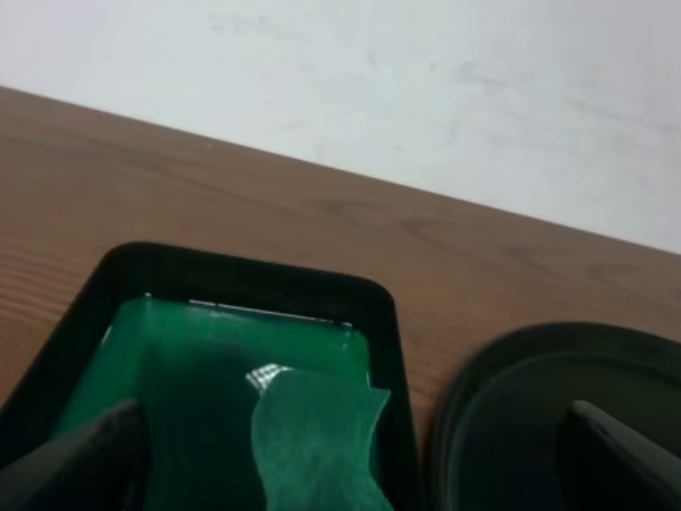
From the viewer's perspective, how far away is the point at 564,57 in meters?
0.52

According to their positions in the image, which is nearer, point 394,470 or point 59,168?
point 394,470

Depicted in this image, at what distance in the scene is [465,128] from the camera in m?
0.57

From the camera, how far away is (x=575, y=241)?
0.59 m

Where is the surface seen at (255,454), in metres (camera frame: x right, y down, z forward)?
(-0.041, 0.096, 0.249)

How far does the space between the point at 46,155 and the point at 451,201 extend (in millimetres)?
430

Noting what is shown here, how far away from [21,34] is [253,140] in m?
0.28

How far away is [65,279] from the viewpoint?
0.36 m

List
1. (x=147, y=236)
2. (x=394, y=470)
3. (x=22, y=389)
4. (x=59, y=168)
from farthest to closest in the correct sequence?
(x=59, y=168)
(x=147, y=236)
(x=394, y=470)
(x=22, y=389)

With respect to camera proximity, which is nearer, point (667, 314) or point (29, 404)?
point (29, 404)

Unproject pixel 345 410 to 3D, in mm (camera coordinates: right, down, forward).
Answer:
(3, 82, 273)

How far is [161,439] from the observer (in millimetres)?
269

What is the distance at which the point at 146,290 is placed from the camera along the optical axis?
1.152ft

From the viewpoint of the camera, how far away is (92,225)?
0.42m

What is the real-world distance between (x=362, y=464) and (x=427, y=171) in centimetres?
41.7

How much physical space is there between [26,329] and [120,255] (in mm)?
69

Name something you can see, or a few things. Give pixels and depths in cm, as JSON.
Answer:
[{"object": "green wavy-edged sponge cloth", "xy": [318, 451], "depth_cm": 25.0}, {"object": "small rectangular dark green tray", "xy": [389, 333], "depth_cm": 33.4}]

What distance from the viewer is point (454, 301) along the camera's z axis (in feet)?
1.42
